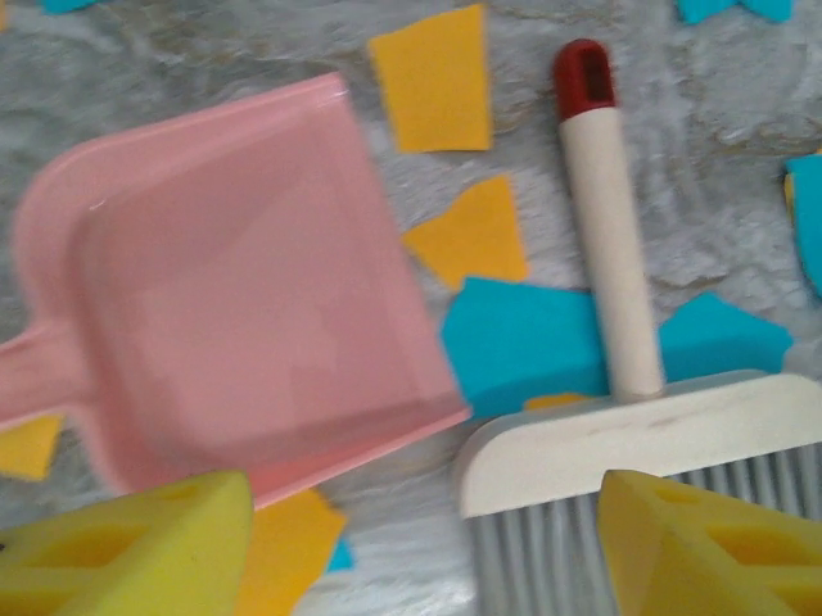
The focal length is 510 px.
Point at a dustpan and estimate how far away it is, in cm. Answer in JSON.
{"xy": [233, 295], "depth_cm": 20.0}
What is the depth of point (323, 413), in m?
0.20
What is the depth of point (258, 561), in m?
0.20
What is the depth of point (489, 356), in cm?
20.9
